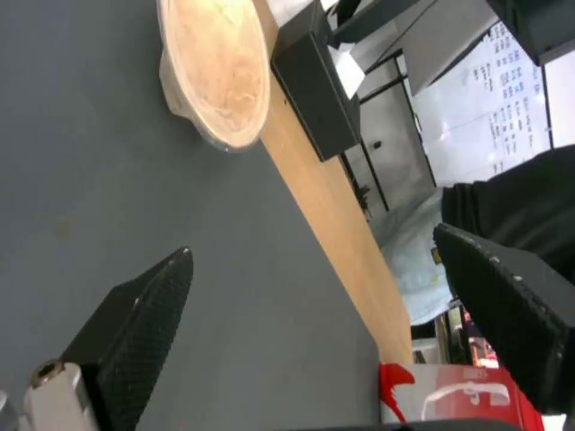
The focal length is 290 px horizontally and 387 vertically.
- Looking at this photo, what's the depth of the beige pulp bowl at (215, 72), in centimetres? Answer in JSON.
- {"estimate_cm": 35.4}
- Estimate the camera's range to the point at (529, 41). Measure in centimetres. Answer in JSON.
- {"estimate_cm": 50.1}
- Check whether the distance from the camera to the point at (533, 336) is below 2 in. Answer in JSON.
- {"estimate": false}
